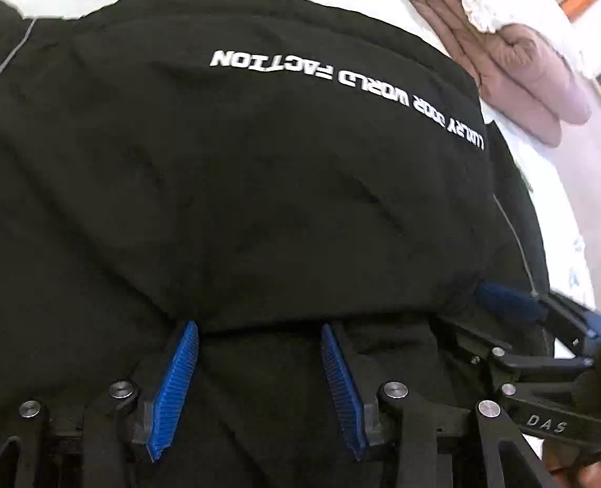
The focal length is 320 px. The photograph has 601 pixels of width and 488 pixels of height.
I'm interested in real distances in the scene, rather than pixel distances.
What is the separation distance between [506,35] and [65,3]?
2.660ft

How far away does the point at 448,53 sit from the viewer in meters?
0.638

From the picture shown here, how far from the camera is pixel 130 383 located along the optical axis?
0.072m

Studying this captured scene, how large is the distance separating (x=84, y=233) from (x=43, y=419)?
3.29 inches

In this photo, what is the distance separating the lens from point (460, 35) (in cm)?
60.6

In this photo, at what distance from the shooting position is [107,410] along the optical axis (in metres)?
0.060

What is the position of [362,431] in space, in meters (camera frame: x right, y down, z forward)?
(0.016, 0.044, 0.068)

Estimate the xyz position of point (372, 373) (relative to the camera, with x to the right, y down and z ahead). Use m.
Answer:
(0.021, 0.037, 0.087)

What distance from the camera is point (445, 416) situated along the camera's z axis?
72mm

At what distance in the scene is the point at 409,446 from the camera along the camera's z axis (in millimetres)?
57

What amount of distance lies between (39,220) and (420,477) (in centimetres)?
16.3

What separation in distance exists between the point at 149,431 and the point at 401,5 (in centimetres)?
93.9

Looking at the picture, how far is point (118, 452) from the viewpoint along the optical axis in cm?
4.9

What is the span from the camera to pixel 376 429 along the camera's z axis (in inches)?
2.66

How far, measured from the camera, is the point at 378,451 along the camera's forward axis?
65mm

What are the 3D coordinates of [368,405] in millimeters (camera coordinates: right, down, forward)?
(18, 40, 74)
